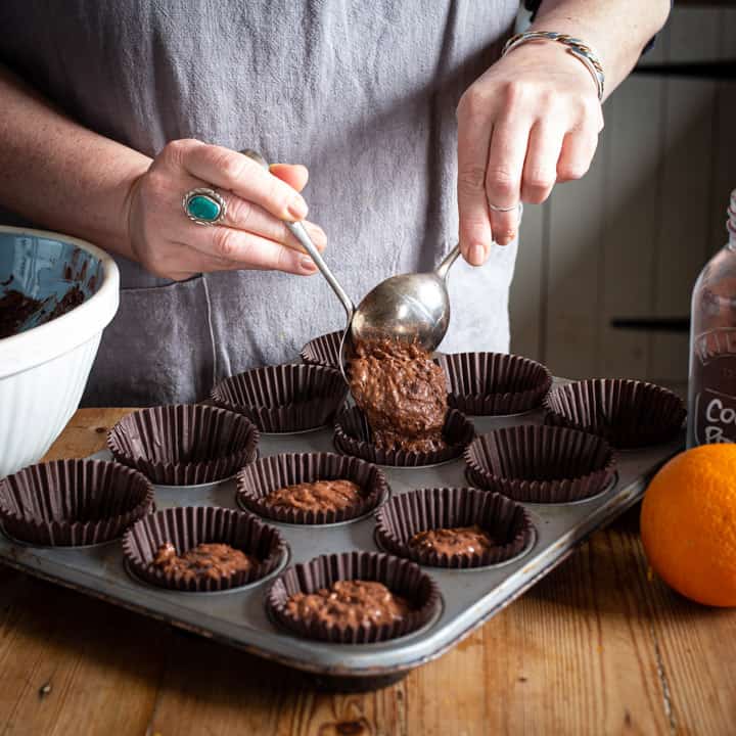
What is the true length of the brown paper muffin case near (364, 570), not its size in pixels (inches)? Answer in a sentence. Measured along its longest side, the brown paper muffin case near (364, 570) is about 3.0in.
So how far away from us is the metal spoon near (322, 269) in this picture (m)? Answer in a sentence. The camera sees the metal spoon near (322, 269) at a depth of 0.900m.
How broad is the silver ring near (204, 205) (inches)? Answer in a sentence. The real width of the silver ring near (204, 205) is roughly 0.9in.
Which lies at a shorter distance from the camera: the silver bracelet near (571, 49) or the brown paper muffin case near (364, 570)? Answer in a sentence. Comparing the silver bracelet near (571, 49) and the brown paper muffin case near (364, 570), the smaller distance from the camera belongs to the brown paper muffin case.
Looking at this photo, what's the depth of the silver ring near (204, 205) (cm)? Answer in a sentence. In camera coordinates, the silver ring near (204, 205) has a depth of 88.3cm.
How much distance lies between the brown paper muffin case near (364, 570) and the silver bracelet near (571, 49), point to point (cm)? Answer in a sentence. The direct distance between the brown paper muffin case near (364, 570) and the silver bracelet near (571, 49) works out to 32.7cm.
